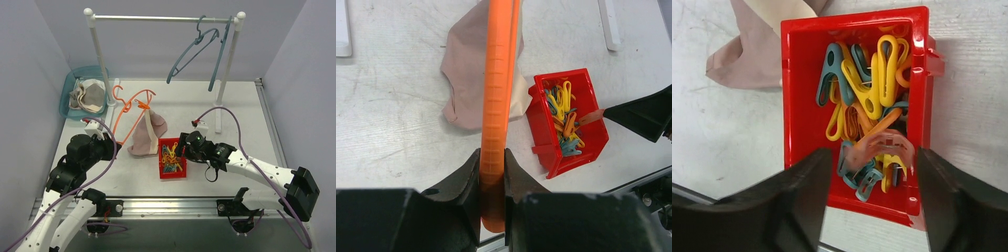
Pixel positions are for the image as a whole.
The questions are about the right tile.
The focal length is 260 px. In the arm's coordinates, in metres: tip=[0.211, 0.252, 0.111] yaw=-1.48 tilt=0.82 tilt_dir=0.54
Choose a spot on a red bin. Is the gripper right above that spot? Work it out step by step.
Red bin: pixel (796, 92)
Going straight down, the gripper lands at: (897, 134)
Gap right in the image ≈ -0.088 m
Gap up in the image ≈ 0.028 m
Image right, in the arm's axes = (cos(yaw), sin(yaw)) = (cos(-1.48), sin(-1.48)) = (0.091, -0.996)
Image up, in the arm's axes = (-sin(yaw), cos(yaw)) = (0.996, 0.091)
Move = gap right × image right + gap up × image up = -0.088 × (0.091, -0.996) + 0.028 × (0.996, 0.091) = (0.020, 0.090) m
Target = tip + move = (0.211, 0.252) + (0.020, 0.090) = (0.231, 0.342) m
Distance to move = √(0.020² + 0.090²) = 0.092 m
Lined up (within 0.02 m)? 0.092 ≥ 0.02, so no
